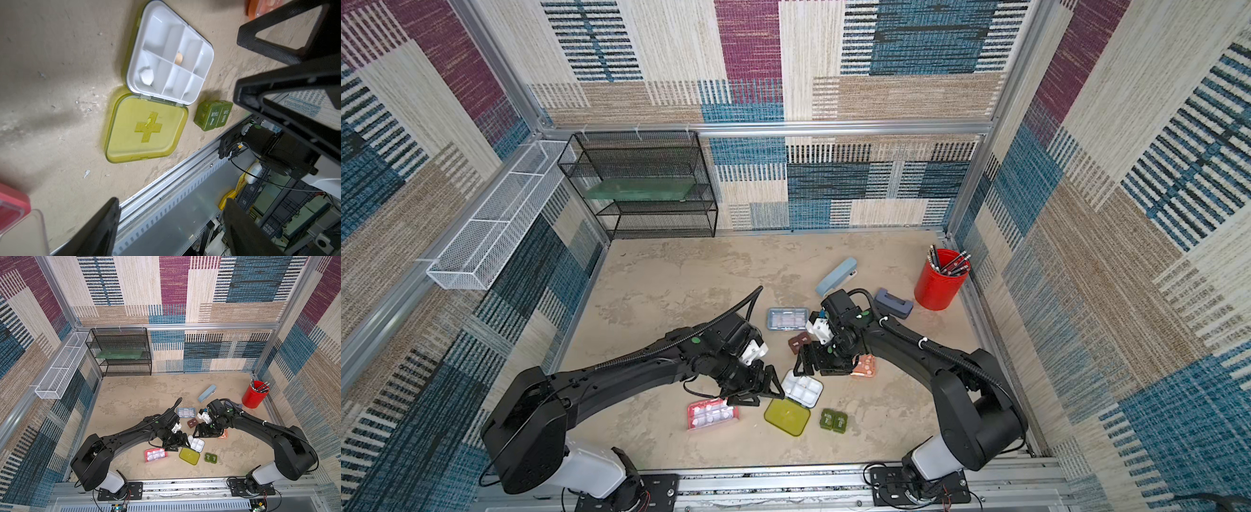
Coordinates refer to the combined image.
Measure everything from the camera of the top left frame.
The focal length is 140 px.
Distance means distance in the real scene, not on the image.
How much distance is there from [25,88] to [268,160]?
382mm

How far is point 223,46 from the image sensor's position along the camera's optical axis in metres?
0.180

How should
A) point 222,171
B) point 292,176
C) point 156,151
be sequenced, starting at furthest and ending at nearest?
point 222,171 → point 292,176 → point 156,151

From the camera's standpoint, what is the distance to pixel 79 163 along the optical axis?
132 millimetres

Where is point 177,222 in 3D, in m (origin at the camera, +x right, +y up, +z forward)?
(0.017, -0.227, 0.373)

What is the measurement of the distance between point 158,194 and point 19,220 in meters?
0.177

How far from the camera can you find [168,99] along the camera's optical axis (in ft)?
0.496

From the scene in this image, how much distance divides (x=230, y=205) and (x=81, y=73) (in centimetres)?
13.2

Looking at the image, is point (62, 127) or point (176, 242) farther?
point (176, 242)

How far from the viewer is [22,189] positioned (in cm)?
11.4

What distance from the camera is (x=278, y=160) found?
292 millimetres

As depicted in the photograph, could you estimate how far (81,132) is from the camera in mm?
121

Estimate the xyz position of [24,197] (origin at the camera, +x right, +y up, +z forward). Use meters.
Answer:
(-0.107, -0.048, 0.108)

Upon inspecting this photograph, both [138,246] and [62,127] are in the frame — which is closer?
[62,127]

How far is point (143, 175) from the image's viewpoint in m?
0.200

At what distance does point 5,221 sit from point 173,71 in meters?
0.167

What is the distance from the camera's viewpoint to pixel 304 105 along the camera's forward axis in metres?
0.507

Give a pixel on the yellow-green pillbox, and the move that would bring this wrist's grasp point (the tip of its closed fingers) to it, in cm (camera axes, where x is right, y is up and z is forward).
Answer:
(165, 66), offset (-0.6, 10.1, 3.3)
